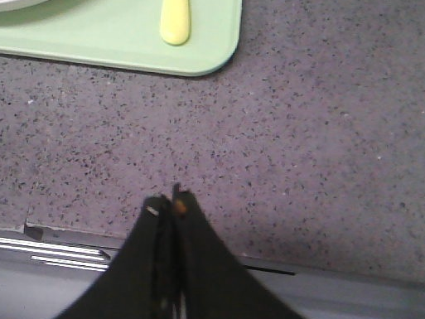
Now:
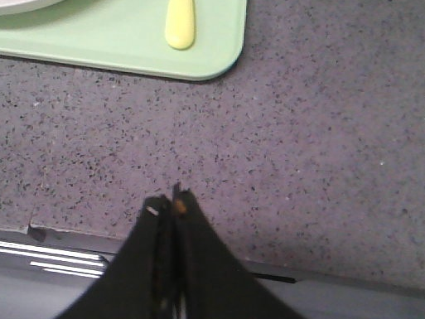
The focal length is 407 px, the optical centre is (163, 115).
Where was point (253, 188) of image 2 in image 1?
[249, 184]
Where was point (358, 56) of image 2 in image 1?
[355, 50]
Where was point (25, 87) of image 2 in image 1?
[19, 84]
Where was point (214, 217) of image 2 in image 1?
[210, 213]
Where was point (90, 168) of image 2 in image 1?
[86, 166]
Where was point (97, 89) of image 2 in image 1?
[92, 86]
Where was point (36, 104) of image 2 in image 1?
[30, 102]
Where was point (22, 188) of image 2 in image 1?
[17, 187]
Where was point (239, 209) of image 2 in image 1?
[236, 205]
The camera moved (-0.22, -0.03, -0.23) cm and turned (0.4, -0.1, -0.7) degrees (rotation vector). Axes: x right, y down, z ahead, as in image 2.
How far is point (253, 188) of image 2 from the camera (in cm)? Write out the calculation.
Same point in image 1: (249, 184)
Lens distortion: small
Corrected for the turn = (249, 184) rotated by (-0.4, 0.1, 0.7) degrees = (249, 188)
Shift in x = 249 − 253 = -4 px, too small to triangulate
Estimated depth ≈ 26.0 cm
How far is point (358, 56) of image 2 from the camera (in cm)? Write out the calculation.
Same point in image 1: (355, 50)
Lens distortion: small
Corrected for the turn = (355, 50) rotated by (-0.4, 0.1, 0.7) degrees = (356, 55)
Shift in x = 356 − 358 = -2 px, too small to triangulate
Estimated depth ≈ 30.3 cm
